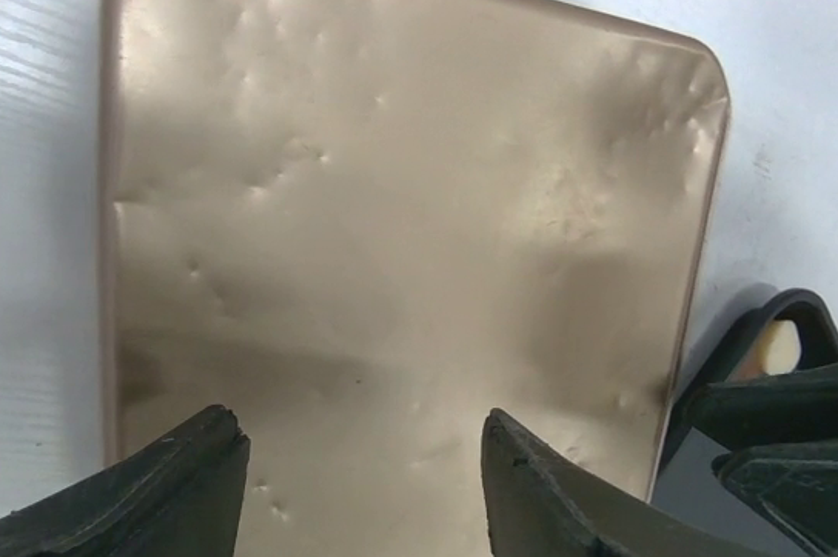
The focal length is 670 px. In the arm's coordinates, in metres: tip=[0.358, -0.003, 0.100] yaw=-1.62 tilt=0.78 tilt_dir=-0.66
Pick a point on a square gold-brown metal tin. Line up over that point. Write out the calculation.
Square gold-brown metal tin: pixel (413, 145)
Where the gripper would land: (306, 384)
Error right in the picture: about 0.030 m
Error up in the picture: about 0.061 m
Picture right, in the arm's axes = (cos(yaw), sin(yaw)) = (cos(-1.62), sin(-1.62)) = (-0.049, -0.999)
Picture up, in the arm's axes = (-sin(yaw), cos(yaw)) = (0.999, -0.049)
Move = error right * picture right + error up * picture up = 0.030 * (-0.049, -0.999) + 0.061 * (0.999, -0.049) = (0.059, -0.033) m
Target = tip + move = (0.358, -0.003) + (0.059, -0.033) = (0.417, -0.036) m
Length of the move = sqrt(0.059^2 + (-0.033)^2) = 0.068 m
Lined up to begin with (within 0.02 m)? 0.068 >= 0.02, so no
